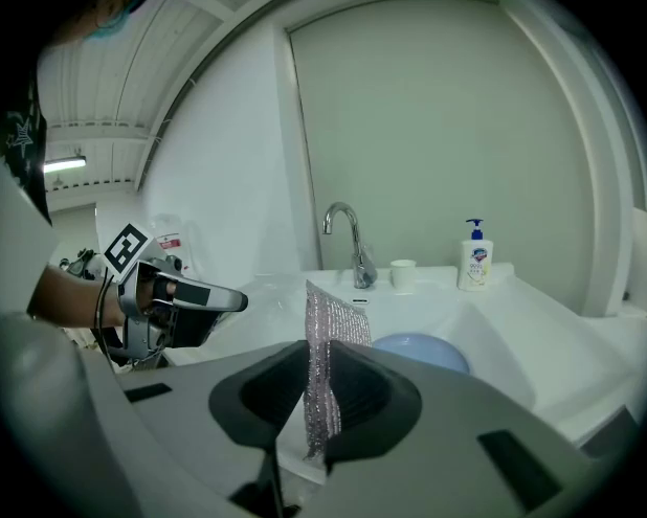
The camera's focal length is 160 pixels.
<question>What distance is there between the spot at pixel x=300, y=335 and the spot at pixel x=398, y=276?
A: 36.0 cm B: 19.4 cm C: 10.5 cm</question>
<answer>A</answer>
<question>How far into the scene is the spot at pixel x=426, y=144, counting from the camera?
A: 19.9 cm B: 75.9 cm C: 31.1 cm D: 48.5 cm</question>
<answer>D</answer>
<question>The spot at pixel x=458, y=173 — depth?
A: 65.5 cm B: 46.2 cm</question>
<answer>B</answer>
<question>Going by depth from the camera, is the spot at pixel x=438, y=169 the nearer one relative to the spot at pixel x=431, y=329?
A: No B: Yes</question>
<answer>A</answer>
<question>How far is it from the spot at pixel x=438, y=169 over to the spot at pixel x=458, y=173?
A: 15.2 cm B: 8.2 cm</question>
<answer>B</answer>
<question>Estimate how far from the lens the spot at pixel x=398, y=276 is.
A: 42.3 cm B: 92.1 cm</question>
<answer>A</answer>
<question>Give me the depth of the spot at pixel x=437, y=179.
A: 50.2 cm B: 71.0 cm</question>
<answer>A</answer>
